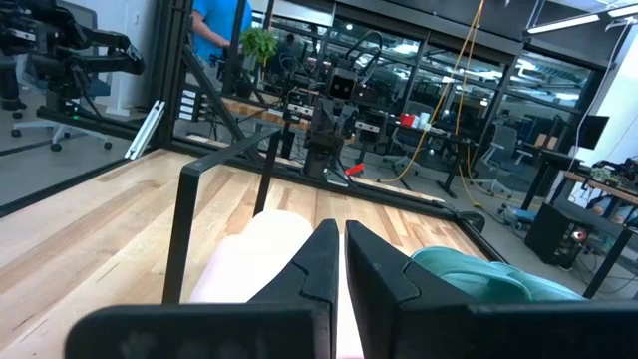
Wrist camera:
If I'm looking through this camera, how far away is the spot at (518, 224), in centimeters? 387.4 centimeters
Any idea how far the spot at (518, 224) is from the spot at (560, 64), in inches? 89.9 inches
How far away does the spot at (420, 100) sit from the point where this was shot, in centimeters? 452.6 centimeters
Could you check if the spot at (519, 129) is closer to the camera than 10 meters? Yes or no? yes
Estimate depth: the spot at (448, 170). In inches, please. 194.5 inches
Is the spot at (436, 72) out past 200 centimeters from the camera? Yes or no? yes
